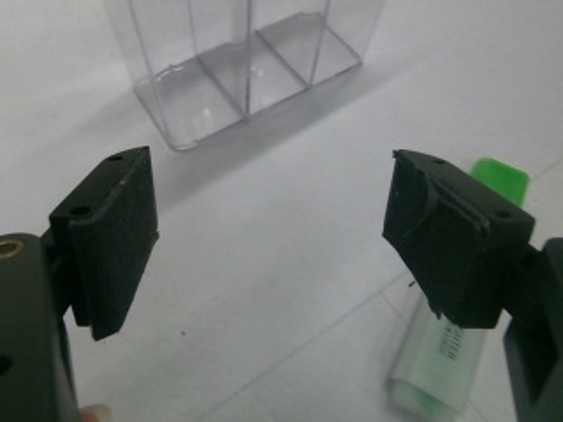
depth from camera for pixel x=312, y=196
Report lengths in centimeters.

roughly 18.8 cm

depth from camera for the green marker located at x=447, y=352
Report lengths in centimeters.

roughly 14.5 cm

depth from camera for pixel x=324, y=185
Report lengths in centimeters.

roughly 19.1 cm

depth from camera for pixel x=78, y=275
Report lengths in centimeters.

roughly 7.6 cm

depth from camera for pixel x=118, y=294
Report lengths in centimeters.

roughly 8.2 cm

depth from camera for pixel x=266, y=317
Report lengths in centimeters.

roughly 15.9 cm

Give me the depth of pixel x=391, y=62. Report lengths in centimeters.

roughly 23.5 cm

How far does the camera sit from pixel x=532, y=164, in centimeters?

roughly 20.8 cm

